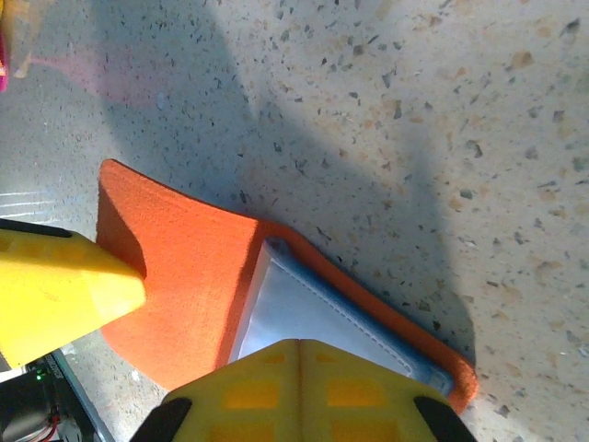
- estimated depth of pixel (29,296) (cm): 12.8
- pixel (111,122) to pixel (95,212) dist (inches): 2.9
